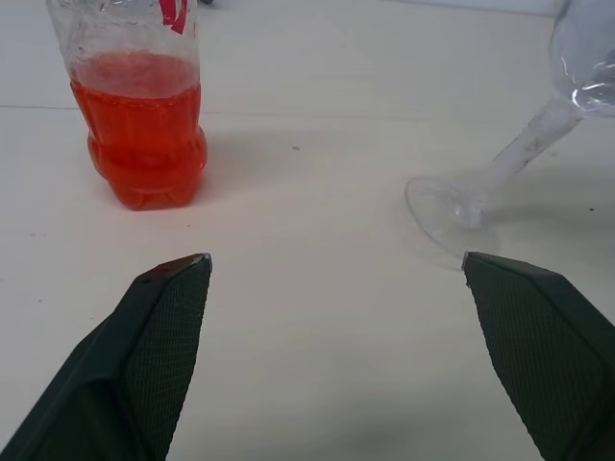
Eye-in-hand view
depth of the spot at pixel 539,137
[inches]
8.1 in

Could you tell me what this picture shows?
A gripper's two fingers reach over a pale tabletop that holds a clear plastic bottle partly filled with red liquid on the left and a tilted, clear stemmed glass on the right.

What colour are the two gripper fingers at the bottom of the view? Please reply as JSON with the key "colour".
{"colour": "dark green"}

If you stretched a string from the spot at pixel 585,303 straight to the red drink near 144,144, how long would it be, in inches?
7.4 in

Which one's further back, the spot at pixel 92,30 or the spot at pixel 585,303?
The spot at pixel 92,30

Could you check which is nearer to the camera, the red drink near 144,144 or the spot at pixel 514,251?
The red drink near 144,144

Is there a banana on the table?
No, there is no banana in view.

